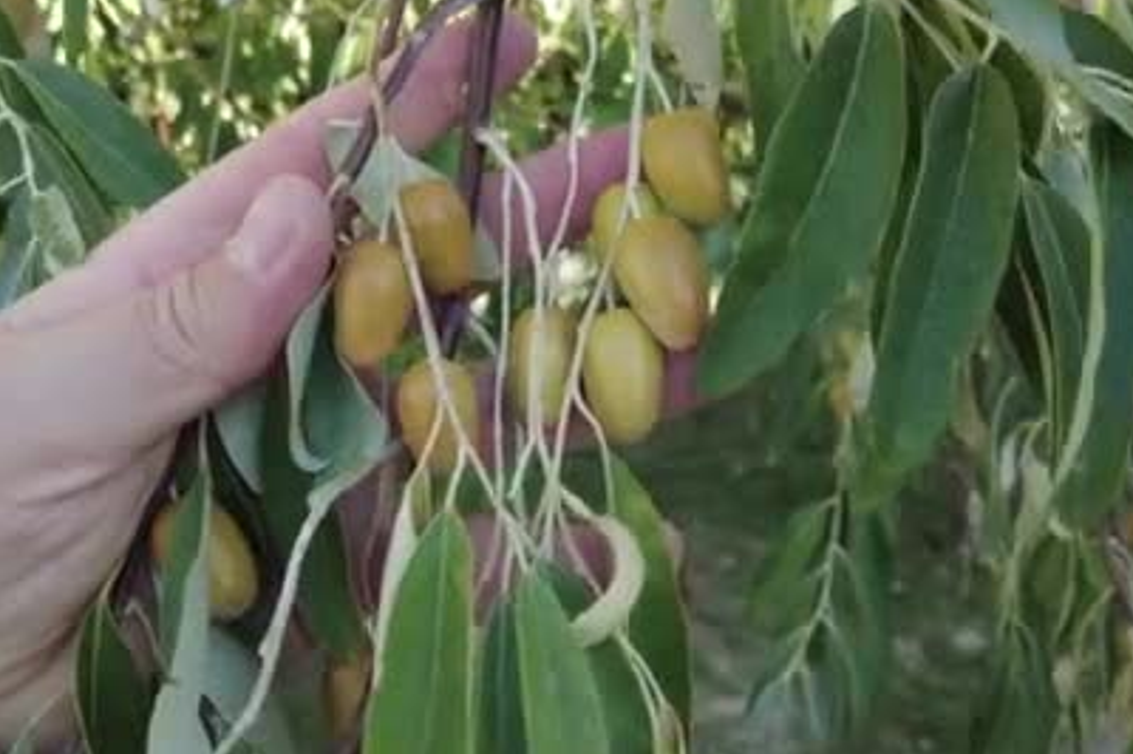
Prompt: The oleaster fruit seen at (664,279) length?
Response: 0.023 m

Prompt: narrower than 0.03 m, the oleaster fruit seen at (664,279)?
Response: yes

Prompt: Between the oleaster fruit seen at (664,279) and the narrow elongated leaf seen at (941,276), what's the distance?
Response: 0.047 m

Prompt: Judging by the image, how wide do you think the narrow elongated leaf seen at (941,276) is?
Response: 0.017 m

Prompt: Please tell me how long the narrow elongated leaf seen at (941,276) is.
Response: 0.075 m

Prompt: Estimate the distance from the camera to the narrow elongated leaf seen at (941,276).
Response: 0.618 m

